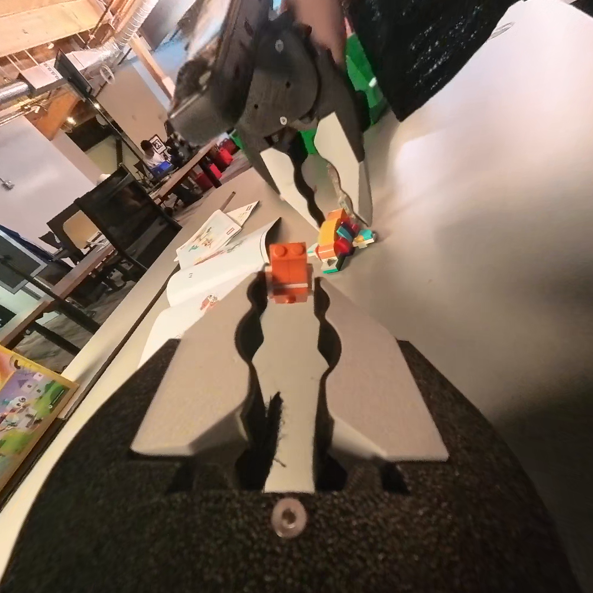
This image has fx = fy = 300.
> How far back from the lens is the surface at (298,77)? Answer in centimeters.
20.8 centimeters
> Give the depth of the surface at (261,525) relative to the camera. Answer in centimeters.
4.7 centimeters
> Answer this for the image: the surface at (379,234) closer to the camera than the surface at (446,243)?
No
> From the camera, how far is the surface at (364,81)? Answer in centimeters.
43.9 centimeters
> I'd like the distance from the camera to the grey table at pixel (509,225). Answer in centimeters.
20.4 centimeters
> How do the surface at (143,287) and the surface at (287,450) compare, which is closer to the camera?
The surface at (287,450)
